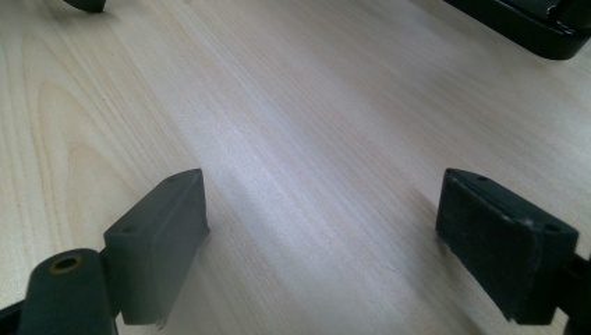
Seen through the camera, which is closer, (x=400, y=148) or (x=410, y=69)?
(x=400, y=148)

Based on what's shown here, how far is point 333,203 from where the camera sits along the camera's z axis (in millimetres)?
108

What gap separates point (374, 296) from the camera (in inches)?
3.67

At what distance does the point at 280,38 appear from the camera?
15.1 centimetres

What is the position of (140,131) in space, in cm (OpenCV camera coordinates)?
(-6.4, -1.5, 12.5)

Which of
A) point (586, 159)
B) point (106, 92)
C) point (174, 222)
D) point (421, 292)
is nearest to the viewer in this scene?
point (174, 222)

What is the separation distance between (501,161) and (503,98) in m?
0.033

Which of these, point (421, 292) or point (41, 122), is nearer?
point (421, 292)

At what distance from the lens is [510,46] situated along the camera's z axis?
0.145 m

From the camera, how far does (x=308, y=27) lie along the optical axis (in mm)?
155

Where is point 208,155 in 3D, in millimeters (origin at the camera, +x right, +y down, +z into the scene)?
(-34, -4, 119)

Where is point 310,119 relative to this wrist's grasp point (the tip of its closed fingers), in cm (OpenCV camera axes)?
(-0.3, -2.6, 1.4)

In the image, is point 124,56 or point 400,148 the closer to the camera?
point 400,148

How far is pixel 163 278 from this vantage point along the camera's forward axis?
64mm

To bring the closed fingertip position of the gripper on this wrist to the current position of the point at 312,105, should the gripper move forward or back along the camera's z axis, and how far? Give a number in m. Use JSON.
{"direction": "forward", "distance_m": 0.018}

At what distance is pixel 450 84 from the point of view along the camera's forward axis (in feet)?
0.441

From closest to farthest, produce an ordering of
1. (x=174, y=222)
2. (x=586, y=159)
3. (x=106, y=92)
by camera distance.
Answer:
(x=174, y=222)
(x=586, y=159)
(x=106, y=92)

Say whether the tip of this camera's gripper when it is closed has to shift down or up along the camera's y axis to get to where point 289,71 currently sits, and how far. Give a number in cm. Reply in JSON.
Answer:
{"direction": "up", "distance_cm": 5.0}

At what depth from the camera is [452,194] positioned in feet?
0.266

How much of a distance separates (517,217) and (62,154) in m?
0.151

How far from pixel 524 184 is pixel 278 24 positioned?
131mm

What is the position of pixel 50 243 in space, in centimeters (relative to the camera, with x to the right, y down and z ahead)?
(-8.3, 2.6, 10.2)

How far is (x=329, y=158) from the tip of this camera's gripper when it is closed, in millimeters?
12

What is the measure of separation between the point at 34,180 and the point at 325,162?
0.111m

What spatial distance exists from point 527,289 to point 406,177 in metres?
0.057

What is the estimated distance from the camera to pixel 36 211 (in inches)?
4.25

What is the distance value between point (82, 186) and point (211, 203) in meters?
0.050
